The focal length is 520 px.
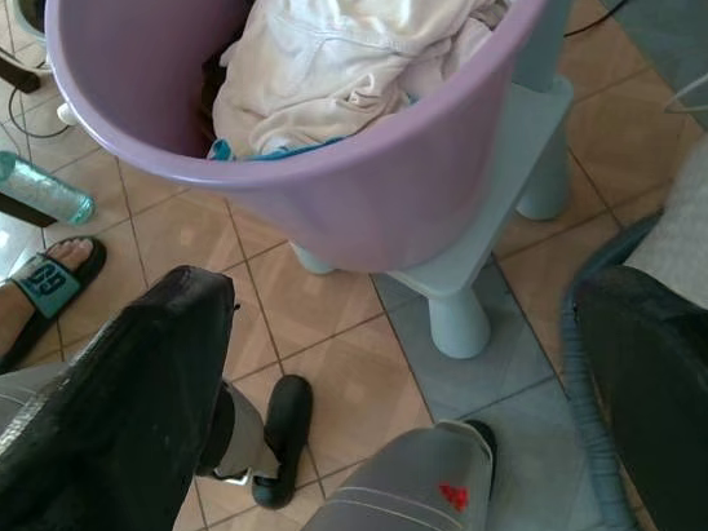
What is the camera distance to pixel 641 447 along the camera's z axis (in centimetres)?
8.1

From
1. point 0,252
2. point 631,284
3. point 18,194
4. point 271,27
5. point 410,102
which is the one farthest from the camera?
point 0,252

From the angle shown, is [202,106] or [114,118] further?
[202,106]

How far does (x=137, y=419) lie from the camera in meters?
0.064

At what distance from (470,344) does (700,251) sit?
0.449 metres

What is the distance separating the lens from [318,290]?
0.851 meters

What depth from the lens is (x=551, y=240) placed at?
0.775 m

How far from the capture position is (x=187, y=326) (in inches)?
3.07

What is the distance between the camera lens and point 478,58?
240 mm

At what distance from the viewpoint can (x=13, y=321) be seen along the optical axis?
0.909 metres

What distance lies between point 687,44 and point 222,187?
89.0 centimetres

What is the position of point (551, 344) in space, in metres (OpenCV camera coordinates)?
(0.277, 0.111, 0.730)

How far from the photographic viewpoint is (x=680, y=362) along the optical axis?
67mm

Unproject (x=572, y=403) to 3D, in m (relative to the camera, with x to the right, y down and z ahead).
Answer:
(0.293, 0.185, 0.696)

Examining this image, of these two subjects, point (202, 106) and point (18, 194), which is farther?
point (18, 194)

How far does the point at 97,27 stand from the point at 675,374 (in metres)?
0.411

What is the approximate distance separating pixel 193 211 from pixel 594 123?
703 mm

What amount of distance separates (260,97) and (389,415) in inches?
21.19

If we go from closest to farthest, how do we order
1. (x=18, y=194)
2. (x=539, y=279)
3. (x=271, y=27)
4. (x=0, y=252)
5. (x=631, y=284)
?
(x=631, y=284) < (x=271, y=27) < (x=539, y=279) < (x=18, y=194) < (x=0, y=252)

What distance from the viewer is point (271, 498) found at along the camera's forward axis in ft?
2.449

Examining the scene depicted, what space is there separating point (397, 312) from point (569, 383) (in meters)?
0.262

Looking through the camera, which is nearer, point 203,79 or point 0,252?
point 203,79

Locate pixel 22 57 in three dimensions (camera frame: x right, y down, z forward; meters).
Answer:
(-0.743, -0.468, 1.183)
